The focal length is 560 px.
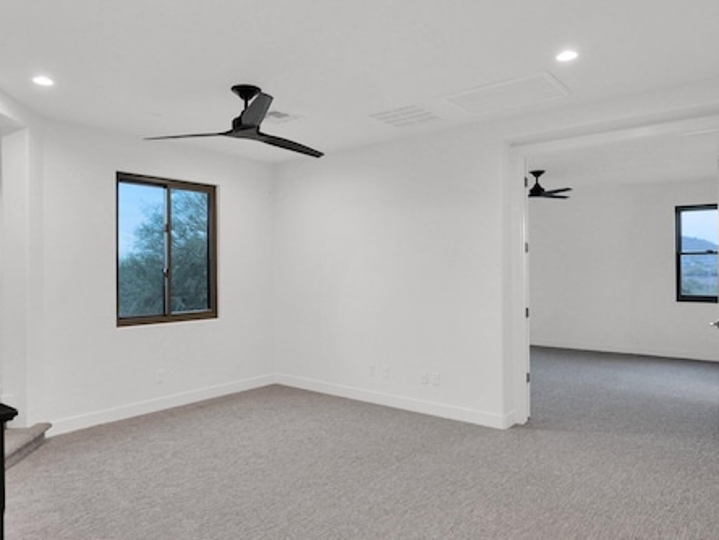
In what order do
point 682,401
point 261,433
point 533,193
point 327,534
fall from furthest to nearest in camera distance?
point 533,193 → point 682,401 → point 261,433 → point 327,534

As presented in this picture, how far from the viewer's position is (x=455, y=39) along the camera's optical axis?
124 inches

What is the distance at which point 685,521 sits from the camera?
3.07 m

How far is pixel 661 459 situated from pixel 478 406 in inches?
57.0

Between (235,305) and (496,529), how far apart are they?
395 centimetres

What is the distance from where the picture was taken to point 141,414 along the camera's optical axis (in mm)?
5244

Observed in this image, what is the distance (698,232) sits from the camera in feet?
27.4

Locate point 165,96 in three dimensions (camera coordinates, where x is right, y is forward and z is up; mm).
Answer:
(-1427, 4042, 1276)

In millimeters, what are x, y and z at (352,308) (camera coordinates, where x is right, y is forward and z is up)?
(-82, 5922, -412)

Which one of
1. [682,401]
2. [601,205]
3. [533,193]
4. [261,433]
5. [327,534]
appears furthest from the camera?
[601,205]

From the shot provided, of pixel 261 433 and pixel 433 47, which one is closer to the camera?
pixel 433 47

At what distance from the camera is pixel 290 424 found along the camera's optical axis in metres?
4.94

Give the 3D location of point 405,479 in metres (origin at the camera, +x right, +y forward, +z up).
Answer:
(0.30, 3.67, -1.37)

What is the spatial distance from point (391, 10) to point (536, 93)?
1.72 meters

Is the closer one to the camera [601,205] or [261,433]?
[261,433]

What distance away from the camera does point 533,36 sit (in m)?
3.12

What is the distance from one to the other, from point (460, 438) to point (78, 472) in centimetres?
284

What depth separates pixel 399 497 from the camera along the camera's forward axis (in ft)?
11.1

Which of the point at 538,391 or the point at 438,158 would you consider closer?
the point at 438,158

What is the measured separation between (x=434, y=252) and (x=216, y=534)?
3.19 m

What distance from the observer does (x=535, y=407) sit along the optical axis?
557 centimetres

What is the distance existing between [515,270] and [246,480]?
9.44 ft

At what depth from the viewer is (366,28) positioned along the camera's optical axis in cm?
299
